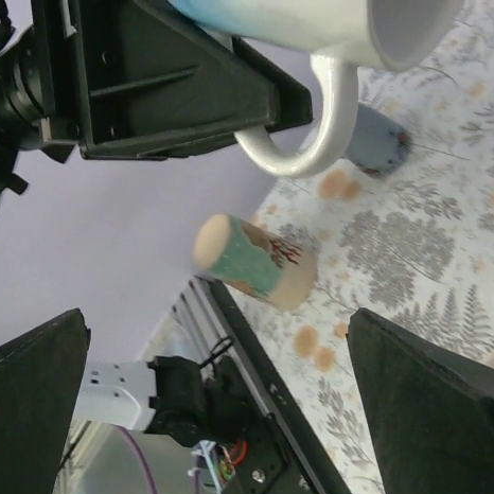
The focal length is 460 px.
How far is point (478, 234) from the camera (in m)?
0.432
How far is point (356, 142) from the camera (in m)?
0.516
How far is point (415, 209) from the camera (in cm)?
50.2
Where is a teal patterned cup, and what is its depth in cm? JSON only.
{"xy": [260, 262], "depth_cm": 54.6}
